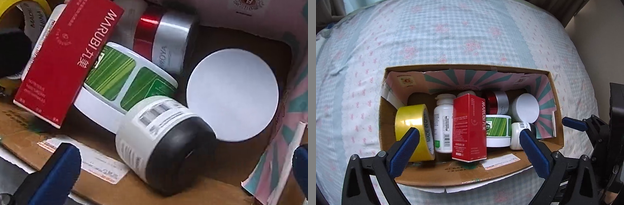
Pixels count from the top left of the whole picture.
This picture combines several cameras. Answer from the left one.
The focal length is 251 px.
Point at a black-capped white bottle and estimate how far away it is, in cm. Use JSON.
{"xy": [168, 138], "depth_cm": 14.0}
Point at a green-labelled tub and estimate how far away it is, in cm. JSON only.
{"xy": [124, 81], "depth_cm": 16.5}
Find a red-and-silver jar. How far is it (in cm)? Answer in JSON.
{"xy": [165, 37], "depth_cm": 18.6}
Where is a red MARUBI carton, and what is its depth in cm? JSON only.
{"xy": [71, 57], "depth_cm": 16.6}
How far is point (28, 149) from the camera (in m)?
0.14
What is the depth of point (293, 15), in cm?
17.1
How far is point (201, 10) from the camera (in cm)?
20.7
